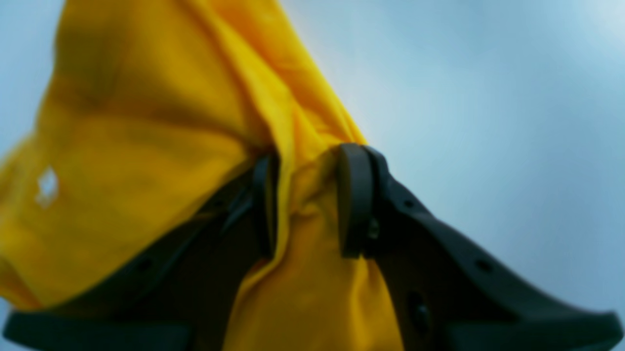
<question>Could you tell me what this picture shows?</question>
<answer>A blurry close-up shows two black gripper fingers around a bunched-up yellow cloth, against a pale bluish-grey background.</answer>
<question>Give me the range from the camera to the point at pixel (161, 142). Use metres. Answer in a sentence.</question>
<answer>Seen from the camera, the point at pixel (161, 142) lies at a depth of 0.120 meters.</answer>
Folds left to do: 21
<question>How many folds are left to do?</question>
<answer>There are 21 folds left to do.</answer>
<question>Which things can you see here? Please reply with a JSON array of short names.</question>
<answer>["yellow cloth", "black gripper fingers", "pale surface"]</answer>
